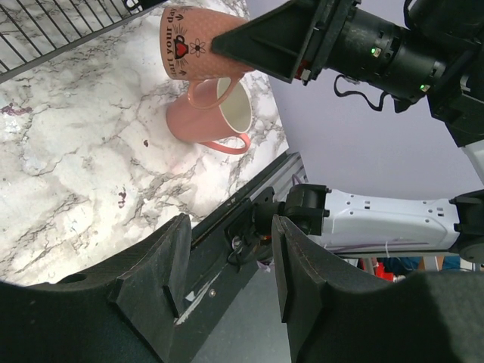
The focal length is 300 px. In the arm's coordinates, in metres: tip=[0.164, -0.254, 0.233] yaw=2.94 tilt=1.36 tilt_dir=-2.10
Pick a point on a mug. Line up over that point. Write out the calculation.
Mug: at (190, 124)
Where the gripper would land: (33, 248)
Offset right in the image ~ 0.139 m
Offset up in the image ~ 0.175 m
Image right, in the arm's axes = (cos(yaw), sin(yaw)) = (cos(2.94), sin(2.94)) = (-0.980, 0.200)
Image up, in the arm's axes = (-sin(yaw), cos(yaw)) = (-0.200, -0.980)
Move = offset right * image right + offset up * image up = 0.139 * (-0.980, 0.200) + 0.175 * (-0.200, -0.980) = (-0.171, -0.144) m
Target = tip + move = (0.164, -0.254) + (-0.171, -0.144) = (-0.007, -0.398) m
Length of the move = sqrt((-0.171)**2 + (-0.144)**2) = 0.224 m
Lined up before moving (within 0.02 m)? 0.224 >= 0.02, so no
